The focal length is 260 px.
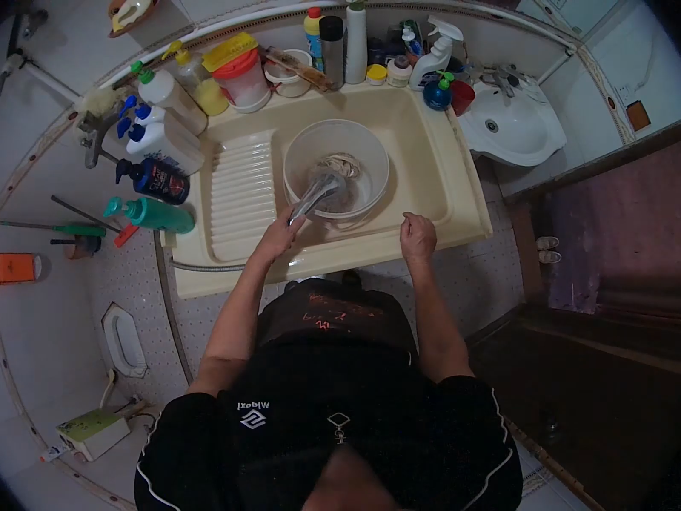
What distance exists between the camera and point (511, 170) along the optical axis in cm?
115.6

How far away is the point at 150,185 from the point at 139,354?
1.34m

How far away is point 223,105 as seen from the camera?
57.7cm

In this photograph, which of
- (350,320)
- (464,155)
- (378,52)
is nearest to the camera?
(350,320)

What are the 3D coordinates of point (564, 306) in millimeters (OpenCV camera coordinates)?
(1666, 386, 1372)

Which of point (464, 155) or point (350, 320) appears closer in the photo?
point (350, 320)

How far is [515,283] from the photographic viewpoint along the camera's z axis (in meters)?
1.33

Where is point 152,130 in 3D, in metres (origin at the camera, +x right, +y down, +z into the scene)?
(-0.380, -0.254, 0.384)

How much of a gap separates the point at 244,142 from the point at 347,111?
34.2 cm

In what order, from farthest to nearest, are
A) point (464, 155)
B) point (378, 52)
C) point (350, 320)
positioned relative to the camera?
1. point (464, 155)
2. point (378, 52)
3. point (350, 320)

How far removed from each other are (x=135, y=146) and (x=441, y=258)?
1.38 metres

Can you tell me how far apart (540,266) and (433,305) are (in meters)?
1.47

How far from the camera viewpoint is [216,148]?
0.67 metres

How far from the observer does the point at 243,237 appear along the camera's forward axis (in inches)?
25.07

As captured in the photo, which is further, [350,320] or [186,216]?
[186,216]

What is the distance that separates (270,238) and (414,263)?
0.30 metres

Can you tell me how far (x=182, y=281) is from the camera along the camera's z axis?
0.58 m

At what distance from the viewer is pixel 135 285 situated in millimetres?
1220

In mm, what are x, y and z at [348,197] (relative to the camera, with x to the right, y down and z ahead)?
(23, -163, 731)

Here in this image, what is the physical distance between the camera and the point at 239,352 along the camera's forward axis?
0.37m

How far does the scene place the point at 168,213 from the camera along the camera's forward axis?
502 millimetres

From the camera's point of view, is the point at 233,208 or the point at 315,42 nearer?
the point at 315,42

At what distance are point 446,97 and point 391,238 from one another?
421 mm
